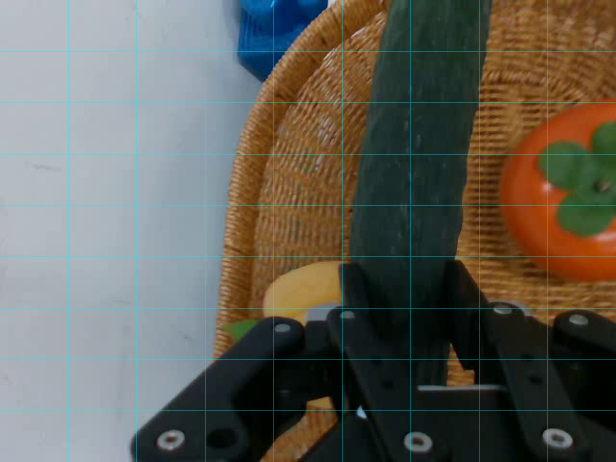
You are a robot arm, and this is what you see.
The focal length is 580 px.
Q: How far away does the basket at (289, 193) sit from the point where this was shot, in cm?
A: 34.7 cm.
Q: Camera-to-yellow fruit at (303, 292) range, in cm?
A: 29.3 cm.
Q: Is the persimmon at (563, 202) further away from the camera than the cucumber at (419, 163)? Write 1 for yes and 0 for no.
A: 1
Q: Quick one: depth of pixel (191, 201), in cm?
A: 49.6 cm.
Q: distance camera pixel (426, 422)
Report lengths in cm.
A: 10.0 cm.
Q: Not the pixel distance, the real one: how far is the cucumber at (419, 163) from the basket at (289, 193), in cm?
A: 17.4 cm.
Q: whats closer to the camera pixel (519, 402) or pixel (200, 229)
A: Pixel (519, 402).
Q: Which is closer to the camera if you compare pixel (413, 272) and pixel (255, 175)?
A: Pixel (413, 272).
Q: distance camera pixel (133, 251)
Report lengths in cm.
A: 44.6 cm.
